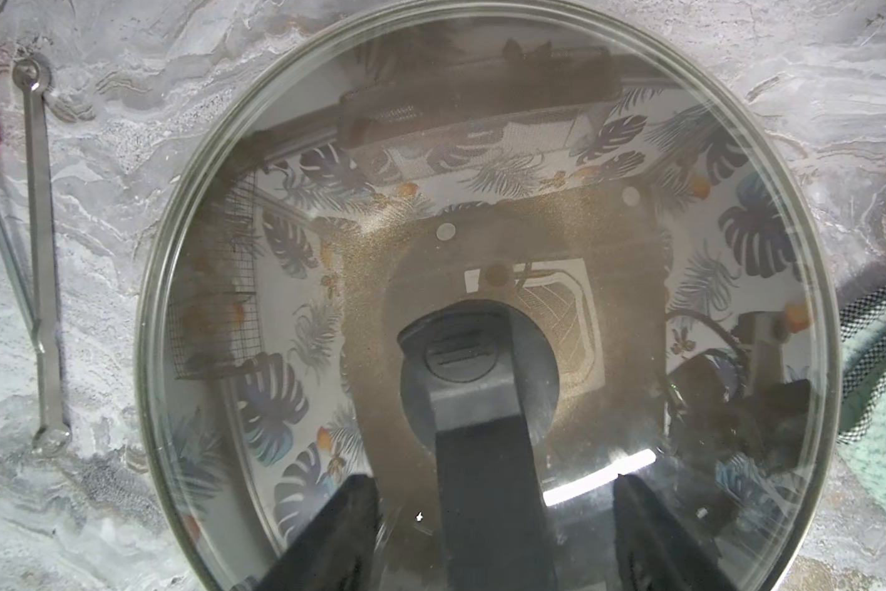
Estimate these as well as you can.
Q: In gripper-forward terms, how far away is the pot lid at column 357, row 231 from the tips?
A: 18.4 centimeters
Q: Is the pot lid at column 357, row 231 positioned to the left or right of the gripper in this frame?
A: Left
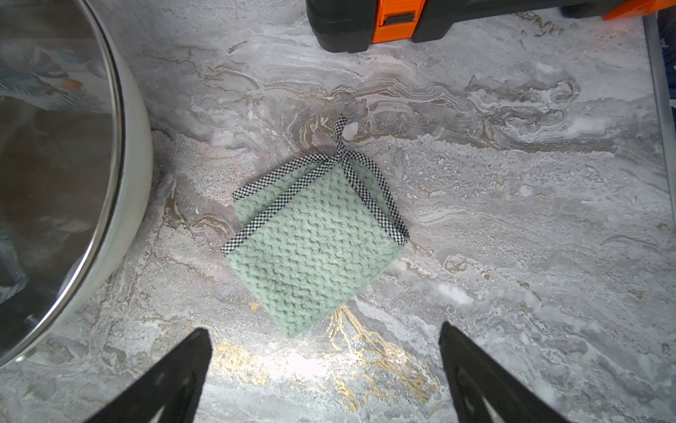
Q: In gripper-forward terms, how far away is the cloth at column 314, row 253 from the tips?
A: 11.4 centimeters
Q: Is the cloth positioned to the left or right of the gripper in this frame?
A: Left
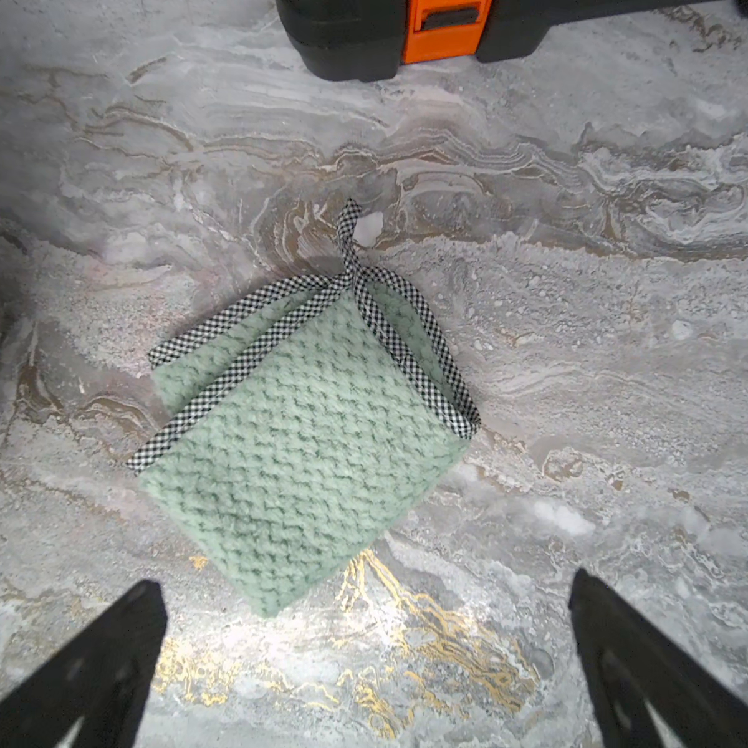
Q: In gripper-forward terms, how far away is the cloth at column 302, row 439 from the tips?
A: 10.8 centimeters
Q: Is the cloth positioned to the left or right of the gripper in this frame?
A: Left
